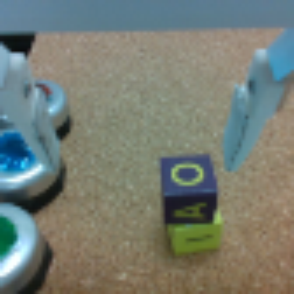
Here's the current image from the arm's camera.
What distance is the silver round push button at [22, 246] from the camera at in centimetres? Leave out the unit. 24.1
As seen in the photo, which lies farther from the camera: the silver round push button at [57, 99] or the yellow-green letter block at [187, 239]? silver round push button
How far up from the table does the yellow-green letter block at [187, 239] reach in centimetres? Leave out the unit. 3.3
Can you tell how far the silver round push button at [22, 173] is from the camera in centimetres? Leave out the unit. 28.1
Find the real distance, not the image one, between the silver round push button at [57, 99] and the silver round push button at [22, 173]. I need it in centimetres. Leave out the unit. 9.6
